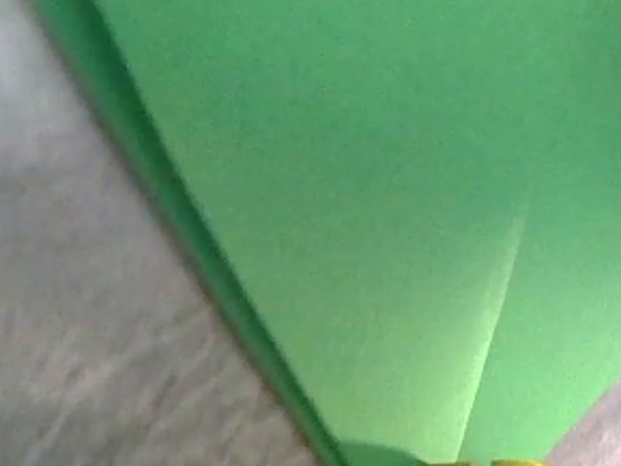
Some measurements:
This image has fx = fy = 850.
For this image, determine the depth of the surface at (518, 9). Roughly is fine.
Answer: Approximately 81 mm
Which object, the surface at (518, 222) or the surface at (192, 52), has more distance to the camera?
Answer: The surface at (518, 222)
Is the surface at (353, 215) out past 60 mm from the camera? Reply YES or NO.
Answer: YES
